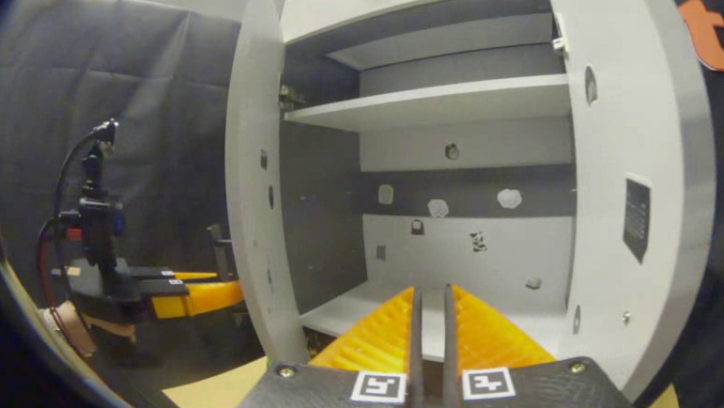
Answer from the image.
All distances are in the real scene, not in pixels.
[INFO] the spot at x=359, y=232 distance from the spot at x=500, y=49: 60.4 cm.
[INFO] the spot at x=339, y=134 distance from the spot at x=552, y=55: 52.5 cm.
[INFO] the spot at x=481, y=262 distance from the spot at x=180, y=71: 97.6 cm.
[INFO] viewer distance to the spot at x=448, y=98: 38.9 cm.
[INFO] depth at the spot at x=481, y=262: 63.0 cm.
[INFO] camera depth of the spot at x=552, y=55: 46.2 cm.
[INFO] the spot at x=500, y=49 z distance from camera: 51.9 cm.
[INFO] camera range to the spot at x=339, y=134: 68.6 cm.
